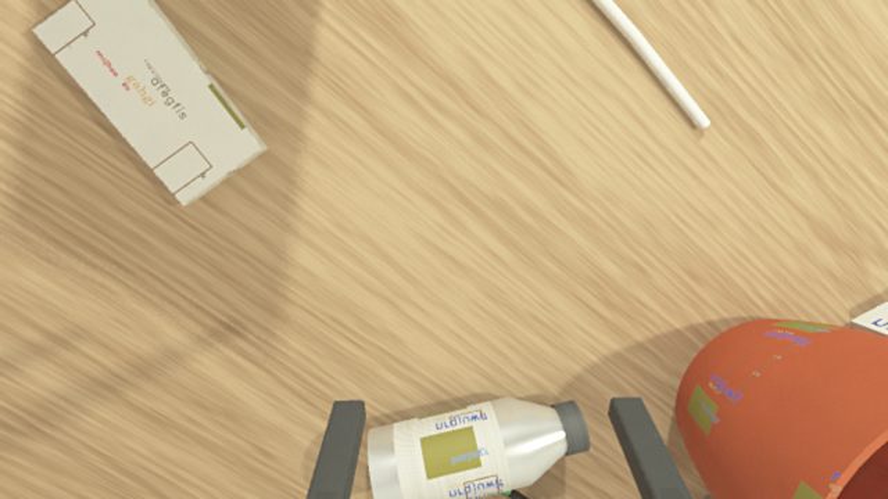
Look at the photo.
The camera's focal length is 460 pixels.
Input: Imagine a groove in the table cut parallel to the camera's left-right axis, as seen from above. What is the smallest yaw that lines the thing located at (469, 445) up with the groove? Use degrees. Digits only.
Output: 10
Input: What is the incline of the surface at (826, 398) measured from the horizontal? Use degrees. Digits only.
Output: 88
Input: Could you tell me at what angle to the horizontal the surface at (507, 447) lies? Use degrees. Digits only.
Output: 32
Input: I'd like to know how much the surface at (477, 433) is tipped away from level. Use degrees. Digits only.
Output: 57
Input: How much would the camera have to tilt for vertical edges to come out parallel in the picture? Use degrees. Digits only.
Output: 76
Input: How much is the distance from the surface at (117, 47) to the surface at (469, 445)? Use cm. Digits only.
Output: 26.9
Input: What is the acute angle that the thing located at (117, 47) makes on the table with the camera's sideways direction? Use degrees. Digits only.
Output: 56
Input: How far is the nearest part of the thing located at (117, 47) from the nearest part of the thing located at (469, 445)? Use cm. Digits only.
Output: 16.3
